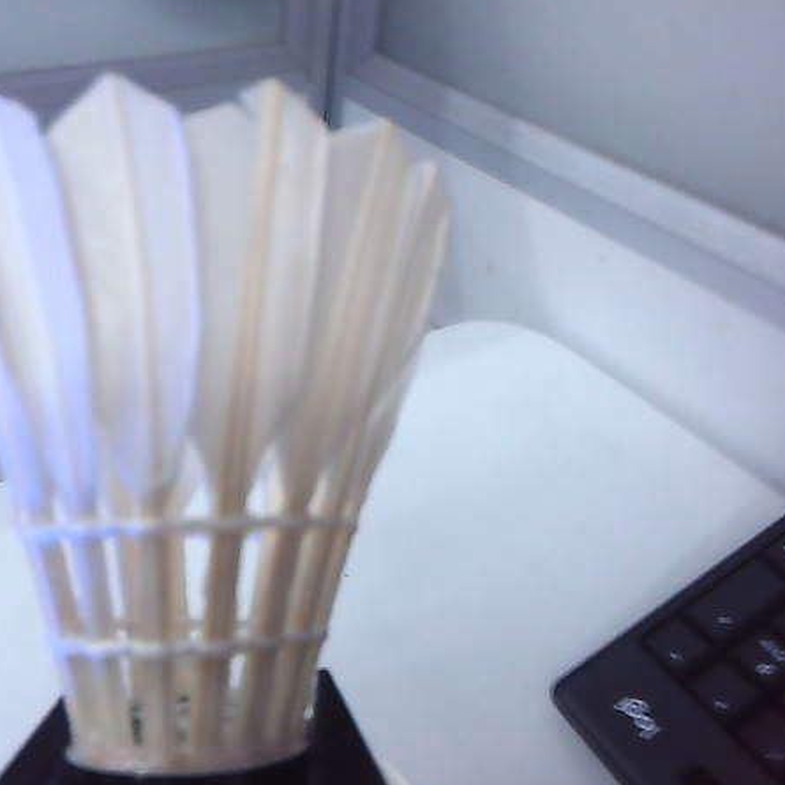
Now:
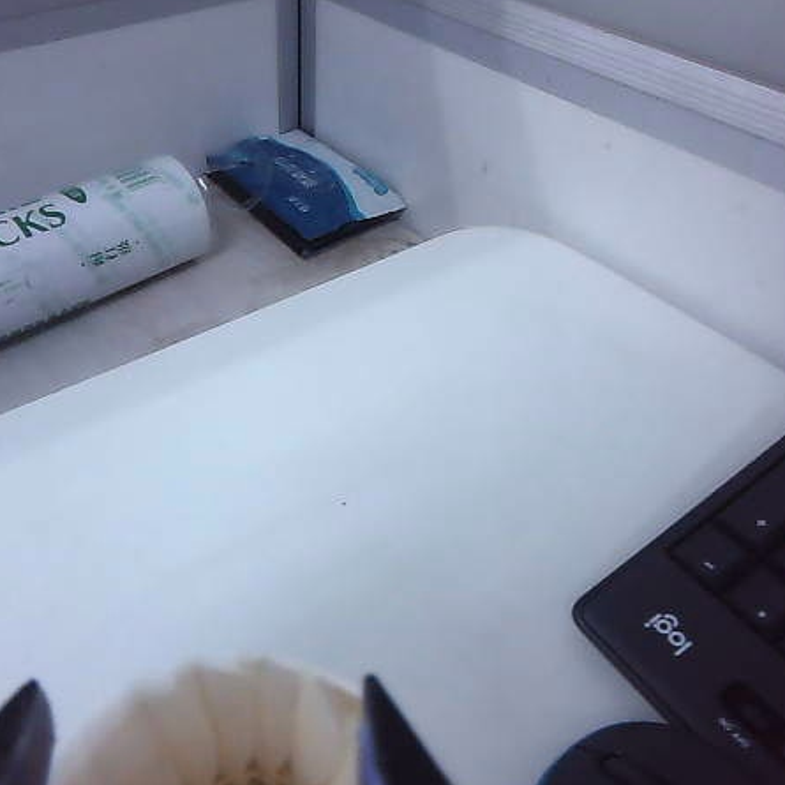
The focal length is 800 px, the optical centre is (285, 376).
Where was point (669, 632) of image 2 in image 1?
[637, 716]
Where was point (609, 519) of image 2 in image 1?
[589, 607]
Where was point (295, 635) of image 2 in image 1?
hidden
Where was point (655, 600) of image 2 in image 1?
[626, 685]
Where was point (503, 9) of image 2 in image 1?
[515, 130]
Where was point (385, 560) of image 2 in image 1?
[382, 631]
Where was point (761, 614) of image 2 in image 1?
[720, 705]
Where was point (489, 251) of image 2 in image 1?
[491, 345]
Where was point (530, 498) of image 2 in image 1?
[518, 582]
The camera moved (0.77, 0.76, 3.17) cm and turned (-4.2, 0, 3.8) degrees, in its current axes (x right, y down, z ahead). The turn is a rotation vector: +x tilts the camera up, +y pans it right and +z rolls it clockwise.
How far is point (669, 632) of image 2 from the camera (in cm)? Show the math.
Same point in image 1: (637, 716)
Lens distortion: small
With the camera's turn undone = (637, 716) rotated by (4.2, 0, -3.8) degrees = (647, 626)
Shift in x = 647 - 669 = -22 px
Pixels from centre = 647 - 285 = 362 px
Depth = (focal length * move right - pixels from centre * move ahead) / shift = (800 * 0.77 - 362 * 3.17) / (-22) = (616 - 1147.54) / (-22) = -531.54 / (-22) = 24.2 cm
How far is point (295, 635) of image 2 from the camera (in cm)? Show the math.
Same point in image 1: hidden, so can't triangulate
Depth ≈ 26.2 cm
